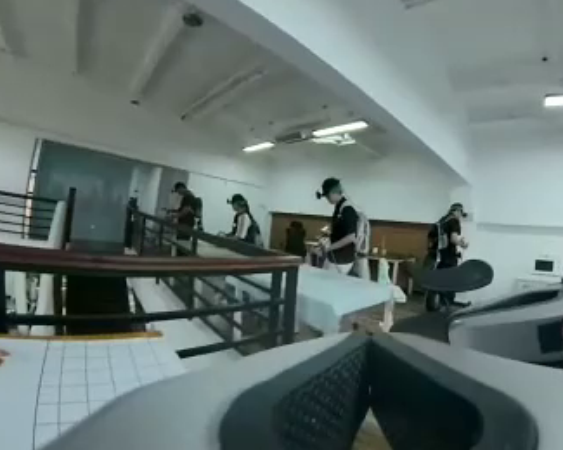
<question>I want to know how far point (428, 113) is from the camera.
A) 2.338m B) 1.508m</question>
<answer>A</answer>
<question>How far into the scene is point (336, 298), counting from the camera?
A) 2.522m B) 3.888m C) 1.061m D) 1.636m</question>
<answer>D</answer>
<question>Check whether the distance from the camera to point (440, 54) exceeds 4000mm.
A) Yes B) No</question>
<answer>B</answer>
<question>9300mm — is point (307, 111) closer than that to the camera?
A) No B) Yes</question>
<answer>B</answer>
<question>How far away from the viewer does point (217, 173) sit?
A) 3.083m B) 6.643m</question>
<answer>B</answer>
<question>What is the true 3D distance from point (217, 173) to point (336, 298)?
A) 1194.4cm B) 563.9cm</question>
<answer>B</answer>
